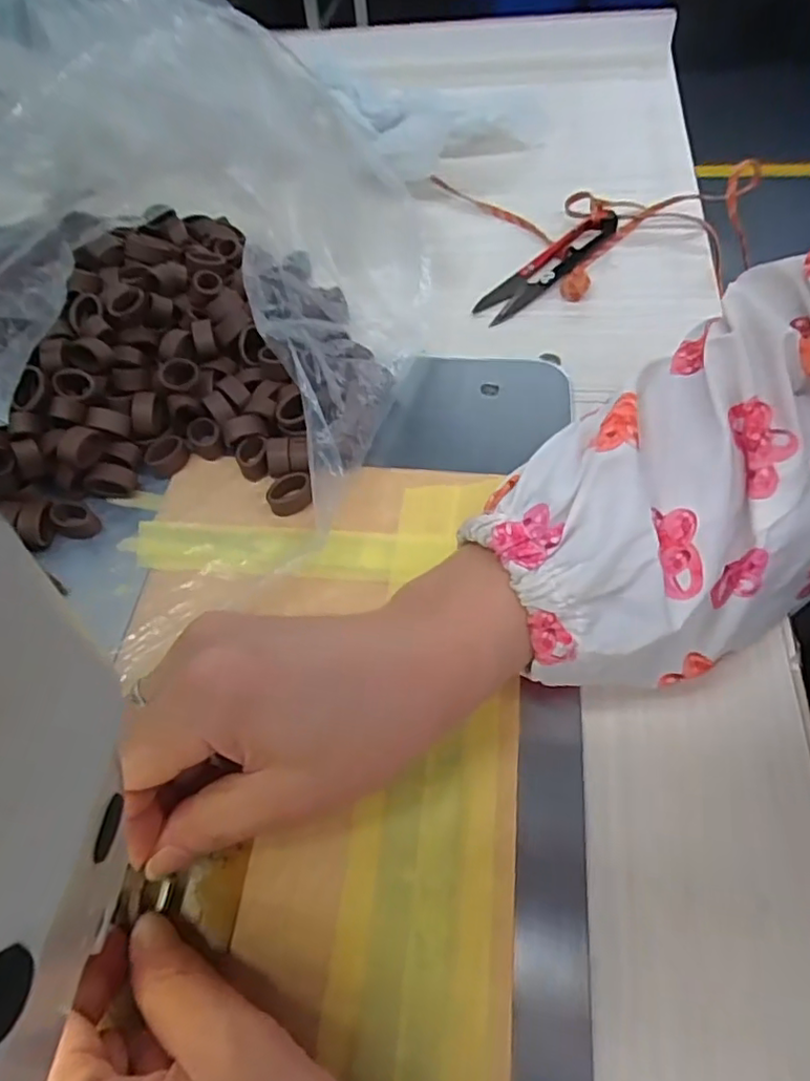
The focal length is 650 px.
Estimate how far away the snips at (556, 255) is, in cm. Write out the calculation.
Edge pixels: (477, 314), (608, 209)
Physical size ~ 9.4 cm
Size in the image = sqrt((608 - 477)**2 + (314 - 209)**2) = 168 px
Distance = focal length * physical size / size in the image = 650 * 9.4 / 168 = 36.4 cm
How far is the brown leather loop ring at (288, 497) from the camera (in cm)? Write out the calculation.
Edge pixels: (265, 494), (312, 494)
Physical size ~ 2.0 cm
Size in the image = 312 - 265 = 47 px
Distance = focal length * physical size / size in the image = 650 * 2.0 / 47 = 27.7 cm
